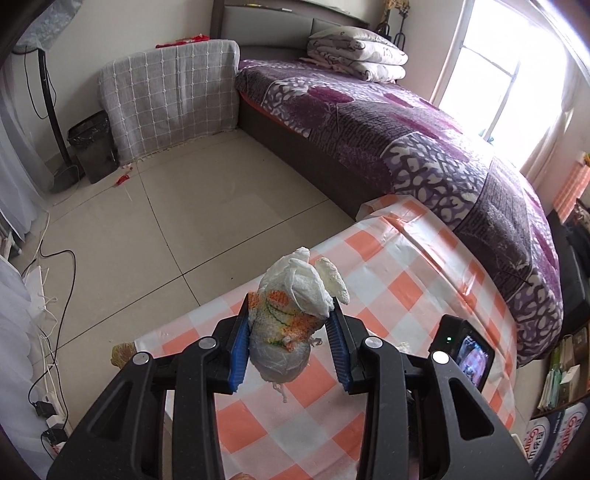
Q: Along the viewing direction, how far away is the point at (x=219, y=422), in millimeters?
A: about 202 millimetres
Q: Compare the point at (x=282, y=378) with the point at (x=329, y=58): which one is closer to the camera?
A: the point at (x=282, y=378)
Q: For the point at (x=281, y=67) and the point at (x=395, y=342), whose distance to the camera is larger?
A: the point at (x=281, y=67)
